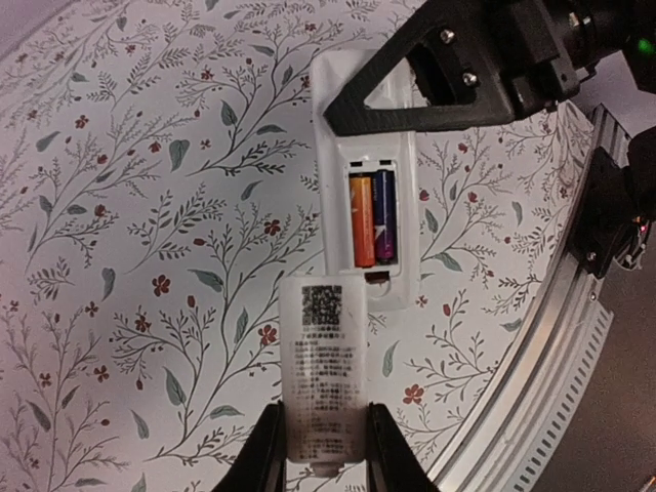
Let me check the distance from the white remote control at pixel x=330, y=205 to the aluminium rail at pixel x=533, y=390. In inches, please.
That's roughly 11 in.
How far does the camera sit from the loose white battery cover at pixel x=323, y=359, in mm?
About 89 mm.
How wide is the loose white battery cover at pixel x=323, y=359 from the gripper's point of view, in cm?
Just about 2 cm.
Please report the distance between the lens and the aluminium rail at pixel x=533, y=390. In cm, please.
Roughly 28 cm from the viewpoint.
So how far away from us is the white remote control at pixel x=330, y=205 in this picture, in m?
0.16 m or so.
